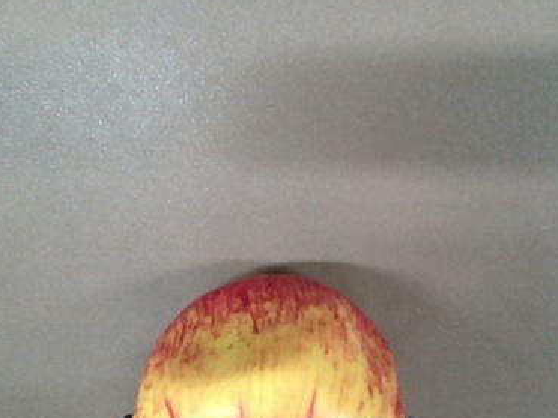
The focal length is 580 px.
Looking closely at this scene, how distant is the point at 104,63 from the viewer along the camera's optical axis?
171 millimetres

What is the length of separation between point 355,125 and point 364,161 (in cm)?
1.1

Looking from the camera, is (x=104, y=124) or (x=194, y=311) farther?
(x=104, y=124)

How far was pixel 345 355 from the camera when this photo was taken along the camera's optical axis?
4.97 inches

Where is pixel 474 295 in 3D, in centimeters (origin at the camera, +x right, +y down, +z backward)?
(5.9, 2.6, -17.2)

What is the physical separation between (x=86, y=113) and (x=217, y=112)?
0.126 feet

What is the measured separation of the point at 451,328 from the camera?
17.5cm

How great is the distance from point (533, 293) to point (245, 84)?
0.105 meters

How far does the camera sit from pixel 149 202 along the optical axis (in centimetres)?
17.7

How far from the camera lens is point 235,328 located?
13.4 centimetres

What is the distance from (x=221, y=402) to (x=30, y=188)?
3.91 inches

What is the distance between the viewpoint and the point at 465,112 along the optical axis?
0.538 ft

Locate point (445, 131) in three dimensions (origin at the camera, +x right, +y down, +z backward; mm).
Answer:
(48, -22, -165)

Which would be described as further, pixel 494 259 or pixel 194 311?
pixel 494 259

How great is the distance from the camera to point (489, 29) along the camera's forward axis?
160 mm

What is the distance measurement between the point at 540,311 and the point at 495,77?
71 mm

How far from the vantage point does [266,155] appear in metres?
0.171

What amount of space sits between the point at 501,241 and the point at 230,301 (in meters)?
0.082

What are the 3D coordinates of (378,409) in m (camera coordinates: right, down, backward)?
(0.021, 0.042, -0.120)

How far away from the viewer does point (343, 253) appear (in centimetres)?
17.4
